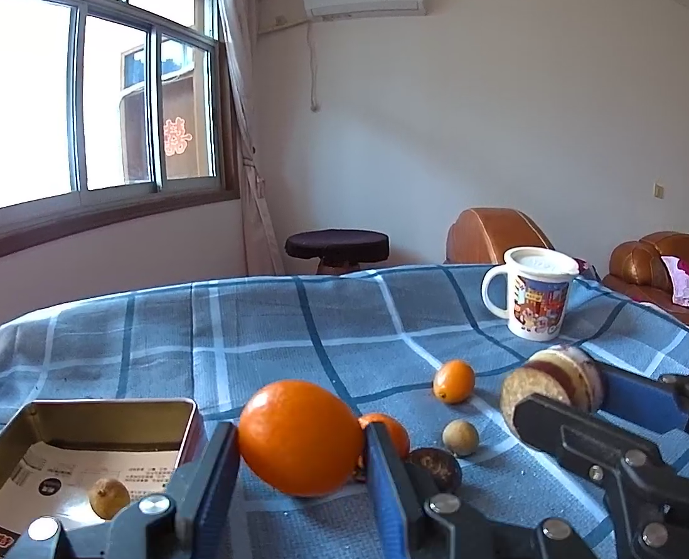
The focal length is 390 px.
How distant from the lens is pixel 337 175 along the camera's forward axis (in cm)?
254.8

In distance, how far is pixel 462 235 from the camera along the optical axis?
1761 mm

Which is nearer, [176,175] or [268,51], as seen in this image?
[176,175]

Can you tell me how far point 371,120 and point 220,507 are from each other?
2.600m

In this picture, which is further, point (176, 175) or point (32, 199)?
point (176, 175)

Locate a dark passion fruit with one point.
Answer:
(437, 470)

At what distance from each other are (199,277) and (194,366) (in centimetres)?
175.3

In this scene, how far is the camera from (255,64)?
7.926 feet

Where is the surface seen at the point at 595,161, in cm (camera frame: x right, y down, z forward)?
(175.5, -87.9, 217.4)

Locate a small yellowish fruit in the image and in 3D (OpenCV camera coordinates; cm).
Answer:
(108, 498), at (-13.2, 12.1, 16.0)

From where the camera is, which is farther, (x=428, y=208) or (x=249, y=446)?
(x=428, y=208)

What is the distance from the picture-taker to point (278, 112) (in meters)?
2.491

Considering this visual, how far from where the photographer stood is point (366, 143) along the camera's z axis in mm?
2459

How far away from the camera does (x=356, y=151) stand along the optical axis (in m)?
2.485

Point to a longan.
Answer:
(460, 438)

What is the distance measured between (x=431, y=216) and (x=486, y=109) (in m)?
0.841

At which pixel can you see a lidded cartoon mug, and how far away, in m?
[537,294], 0.415 m

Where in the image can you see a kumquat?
(453, 382)

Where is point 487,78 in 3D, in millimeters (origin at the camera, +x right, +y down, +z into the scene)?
(973, -1364, 2186)

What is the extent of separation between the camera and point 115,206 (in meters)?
1.361

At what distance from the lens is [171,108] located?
6.027 feet

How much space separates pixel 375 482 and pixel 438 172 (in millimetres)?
2531
